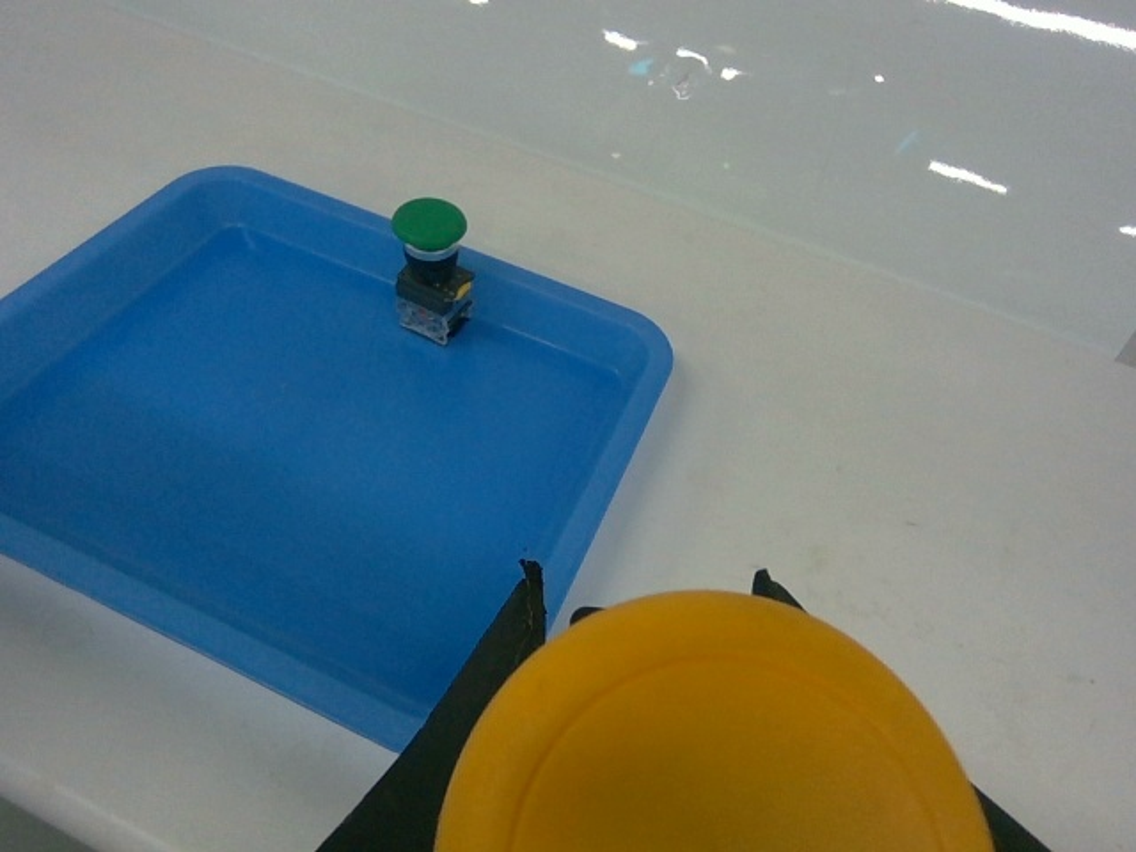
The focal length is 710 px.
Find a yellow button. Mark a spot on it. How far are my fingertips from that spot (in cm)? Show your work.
Where the fingertips would meet: at (641, 604), depth ≈ 10.1 cm
Yellow button: at (714, 728), depth ≈ 6.5 cm
Forward = object depth − fingertip depth = 6.5 − 10.1 = -3.6 cm
Right of the fingertips ≈ 0.4 cm
Down from the fingertips ≈ 0.3 cm
Distance = √(forward² + right² + down²) = √((-3.6)² + 0.4² + 0.3²) = 3.6 cm
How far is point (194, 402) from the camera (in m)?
0.37
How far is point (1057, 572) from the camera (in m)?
0.38
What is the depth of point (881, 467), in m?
0.41
